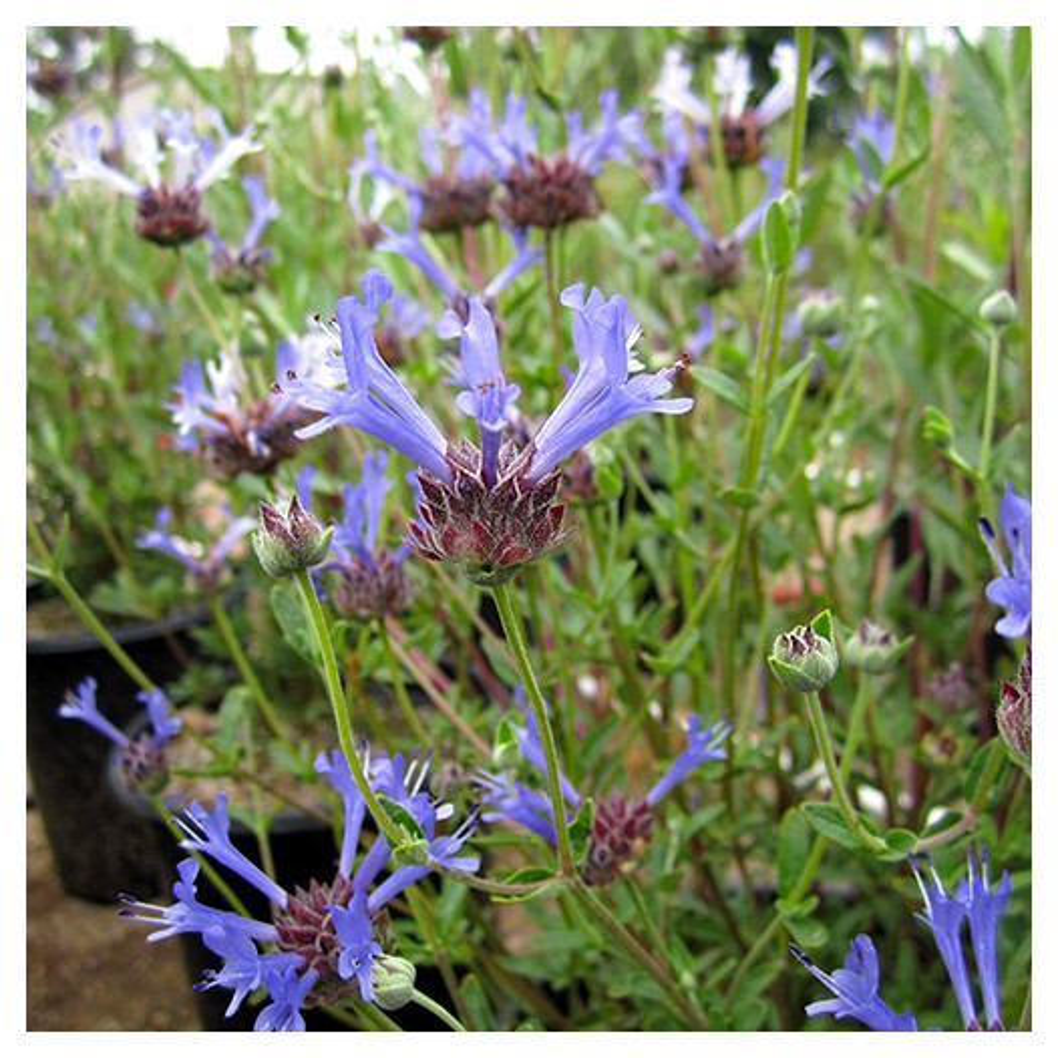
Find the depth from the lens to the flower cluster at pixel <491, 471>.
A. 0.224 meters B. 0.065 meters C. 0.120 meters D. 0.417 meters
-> A
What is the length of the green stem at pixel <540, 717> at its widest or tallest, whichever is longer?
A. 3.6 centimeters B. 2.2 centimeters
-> A
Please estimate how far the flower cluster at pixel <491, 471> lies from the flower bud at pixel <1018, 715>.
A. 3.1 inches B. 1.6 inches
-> A
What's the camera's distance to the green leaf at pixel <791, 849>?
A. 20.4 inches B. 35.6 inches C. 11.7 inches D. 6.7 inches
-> C
